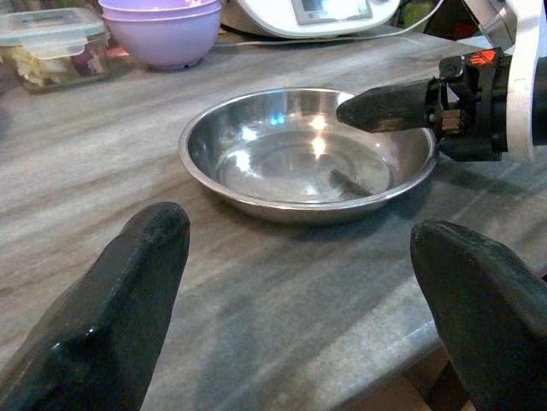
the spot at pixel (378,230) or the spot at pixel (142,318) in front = spot at pixel (142,318)
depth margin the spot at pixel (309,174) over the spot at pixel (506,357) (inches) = 6.6
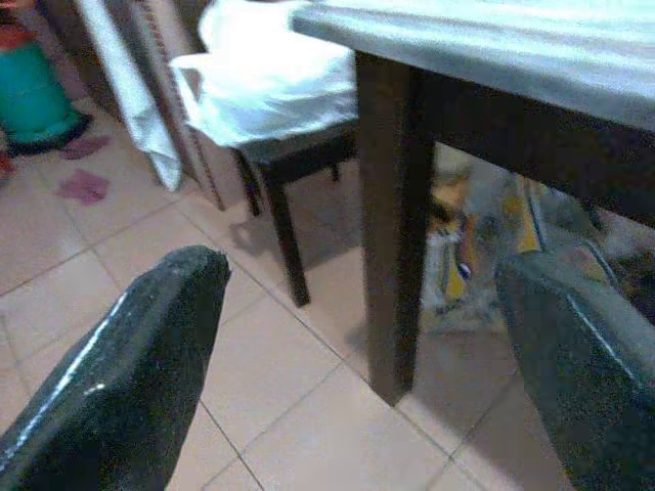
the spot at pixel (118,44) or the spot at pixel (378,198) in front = spot at pixel (378,198)
